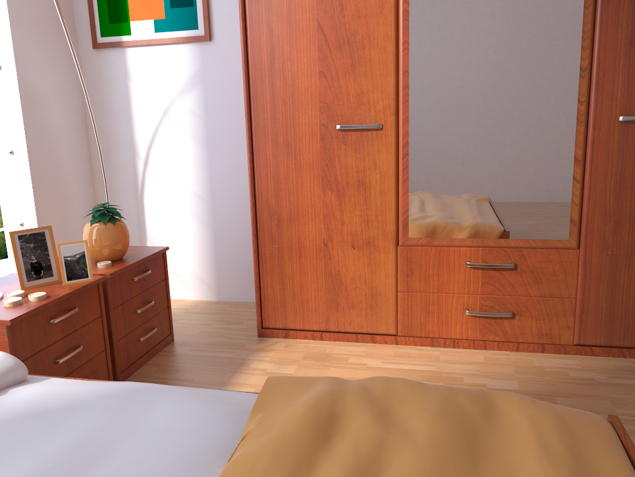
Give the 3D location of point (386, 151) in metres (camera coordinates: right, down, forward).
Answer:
(0.27, -0.34, 2.16)

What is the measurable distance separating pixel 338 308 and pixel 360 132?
74 centimetres

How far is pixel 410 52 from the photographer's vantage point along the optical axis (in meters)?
2.06

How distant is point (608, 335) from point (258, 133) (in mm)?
1589

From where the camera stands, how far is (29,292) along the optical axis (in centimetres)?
174

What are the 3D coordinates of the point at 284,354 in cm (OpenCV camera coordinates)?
(-13, 48, 225)

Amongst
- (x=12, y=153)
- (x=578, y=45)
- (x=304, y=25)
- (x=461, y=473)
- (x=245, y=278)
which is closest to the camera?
(x=461, y=473)

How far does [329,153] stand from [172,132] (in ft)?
3.39

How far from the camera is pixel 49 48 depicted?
2644mm

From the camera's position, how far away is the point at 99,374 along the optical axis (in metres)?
1.91

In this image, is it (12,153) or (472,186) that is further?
(12,153)

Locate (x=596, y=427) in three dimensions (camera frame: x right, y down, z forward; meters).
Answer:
(0.56, 0.38, 1.10)

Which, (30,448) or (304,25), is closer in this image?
(30,448)

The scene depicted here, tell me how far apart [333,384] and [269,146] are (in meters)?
1.26

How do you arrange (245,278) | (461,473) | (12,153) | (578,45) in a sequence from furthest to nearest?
(245,278)
(12,153)
(578,45)
(461,473)

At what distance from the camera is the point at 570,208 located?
2.05m

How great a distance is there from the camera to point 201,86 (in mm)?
2746

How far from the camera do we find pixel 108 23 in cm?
277

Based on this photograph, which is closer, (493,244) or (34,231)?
(34,231)

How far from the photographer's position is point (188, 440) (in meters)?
1.11

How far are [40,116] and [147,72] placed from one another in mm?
552

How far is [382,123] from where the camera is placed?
2.14m

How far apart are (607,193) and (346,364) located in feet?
3.81
